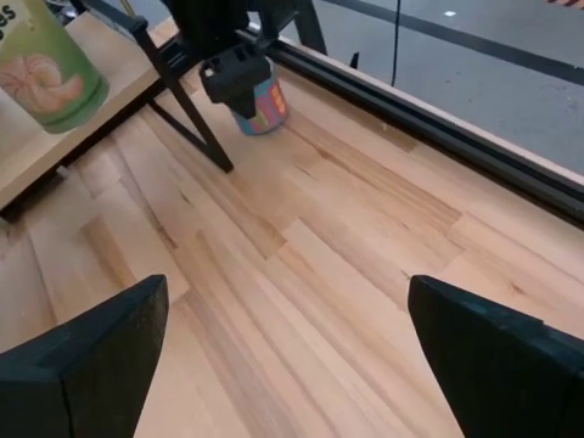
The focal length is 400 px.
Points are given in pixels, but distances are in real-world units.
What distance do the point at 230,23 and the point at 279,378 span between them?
300 millimetres

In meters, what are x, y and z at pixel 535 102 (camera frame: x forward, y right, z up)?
(1.383, 0.805, 0.385)

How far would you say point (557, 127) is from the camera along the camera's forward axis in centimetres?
130.9

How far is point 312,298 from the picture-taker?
0.328 meters

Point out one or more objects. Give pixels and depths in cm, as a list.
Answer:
- can [263, 110]: 41.9 cm

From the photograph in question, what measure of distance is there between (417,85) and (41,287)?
59.70 inches

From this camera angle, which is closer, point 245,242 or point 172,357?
point 172,357

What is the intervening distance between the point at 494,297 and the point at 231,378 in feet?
0.669

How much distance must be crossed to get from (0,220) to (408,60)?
5.277ft

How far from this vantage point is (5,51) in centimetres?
24.6

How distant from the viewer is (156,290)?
0.092 meters

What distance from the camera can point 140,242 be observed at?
16.39 inches

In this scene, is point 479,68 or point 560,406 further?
point 479,68

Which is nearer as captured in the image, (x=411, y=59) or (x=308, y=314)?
(x=308, y=314)

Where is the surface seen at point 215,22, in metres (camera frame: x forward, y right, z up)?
(0.337, -0.066, 0.169)

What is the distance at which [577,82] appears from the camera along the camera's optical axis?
1383 mm

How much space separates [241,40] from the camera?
35.9 cm

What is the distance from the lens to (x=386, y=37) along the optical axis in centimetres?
181.7
